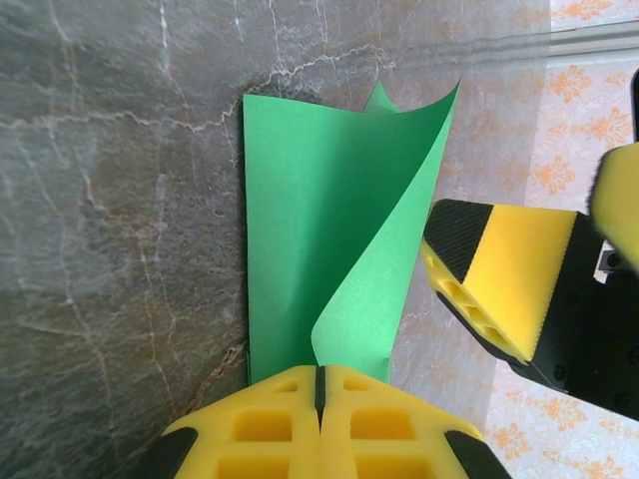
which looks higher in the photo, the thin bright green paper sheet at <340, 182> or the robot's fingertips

the thin bright green paper sheet at <340, 182>

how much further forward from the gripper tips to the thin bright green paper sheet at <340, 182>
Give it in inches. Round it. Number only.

1

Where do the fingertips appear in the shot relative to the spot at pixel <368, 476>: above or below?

above

